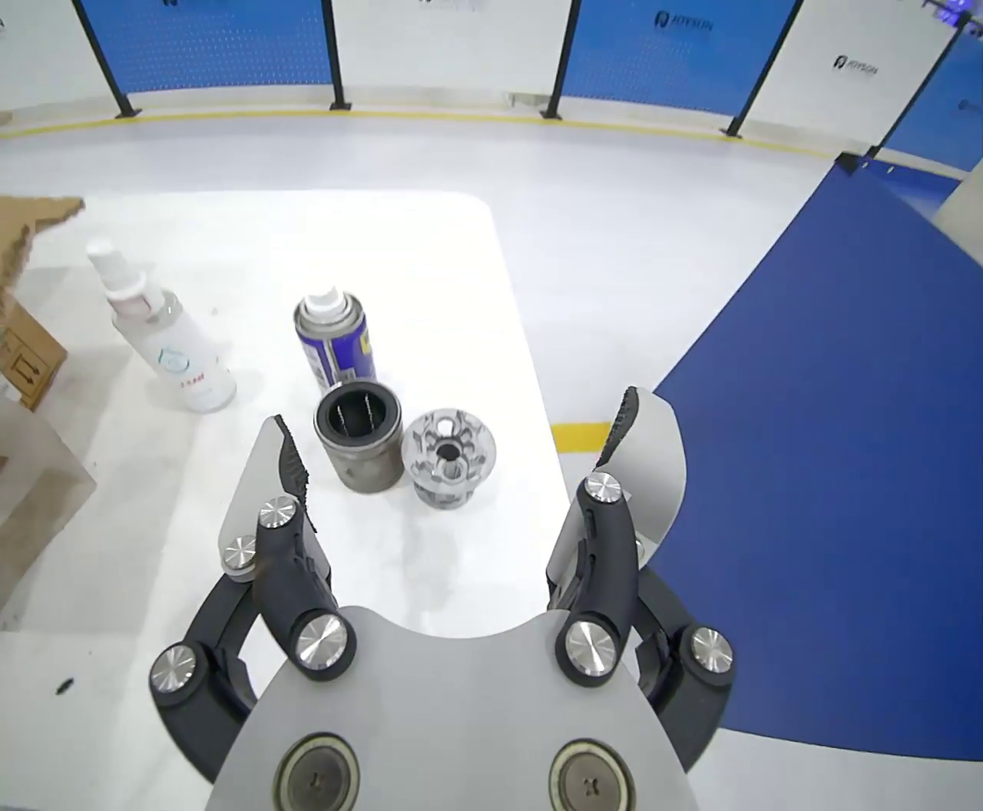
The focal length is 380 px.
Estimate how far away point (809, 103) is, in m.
2.25
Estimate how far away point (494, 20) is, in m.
2.07
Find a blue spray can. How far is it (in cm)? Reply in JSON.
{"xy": [335, 334], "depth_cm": 22.5}
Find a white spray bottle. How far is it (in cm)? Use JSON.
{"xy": [164, 338], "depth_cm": 23.5}
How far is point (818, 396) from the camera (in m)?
0.45
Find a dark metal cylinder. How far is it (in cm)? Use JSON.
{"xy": [359, 444], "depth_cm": 20.9}
